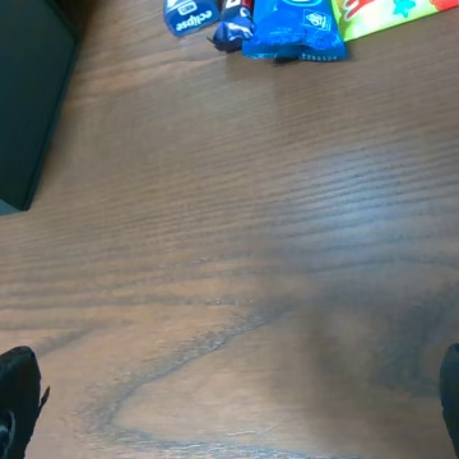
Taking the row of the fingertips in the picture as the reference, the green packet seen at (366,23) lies above it.
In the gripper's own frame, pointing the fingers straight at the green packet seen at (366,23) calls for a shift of 7.9 centimeters to the right and 8.0 centimeters up.
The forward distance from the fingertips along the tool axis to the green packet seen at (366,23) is 20.5 centimeters.
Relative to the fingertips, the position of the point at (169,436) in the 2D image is lower.
